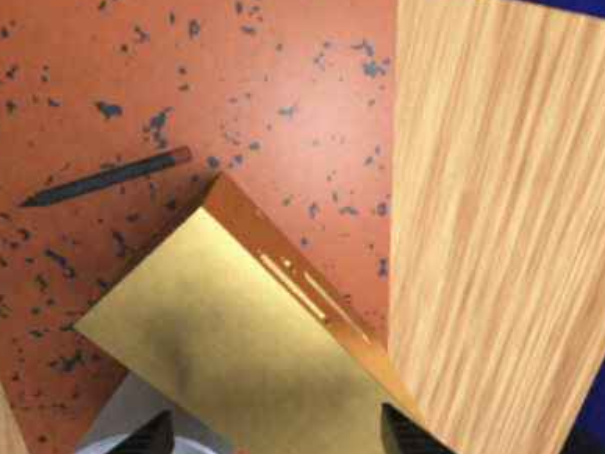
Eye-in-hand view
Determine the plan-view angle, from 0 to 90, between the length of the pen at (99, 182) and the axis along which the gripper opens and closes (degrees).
15

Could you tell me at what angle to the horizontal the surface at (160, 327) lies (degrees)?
0

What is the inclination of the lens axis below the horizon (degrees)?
73

